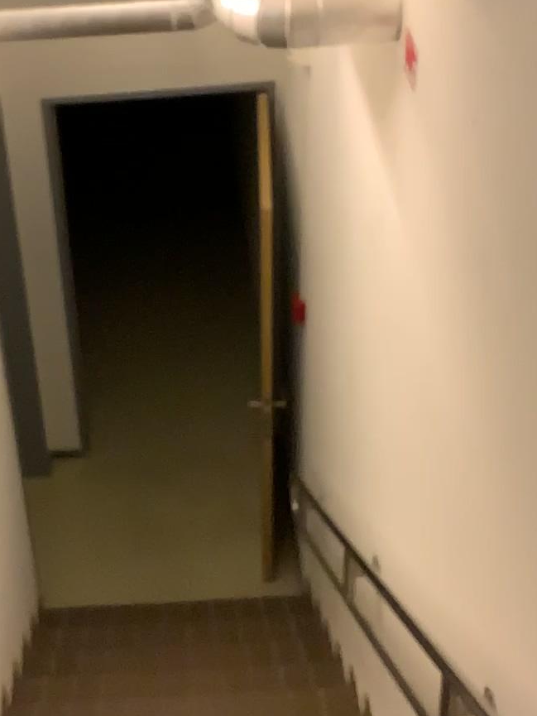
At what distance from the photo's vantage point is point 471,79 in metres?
2.39

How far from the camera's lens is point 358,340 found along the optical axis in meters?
3.94

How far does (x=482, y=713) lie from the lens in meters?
2.62

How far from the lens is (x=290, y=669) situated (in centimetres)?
478

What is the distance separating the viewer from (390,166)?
3297 mm

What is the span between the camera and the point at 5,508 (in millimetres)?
4772

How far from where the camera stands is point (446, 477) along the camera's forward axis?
288cm

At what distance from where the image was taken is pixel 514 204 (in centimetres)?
217
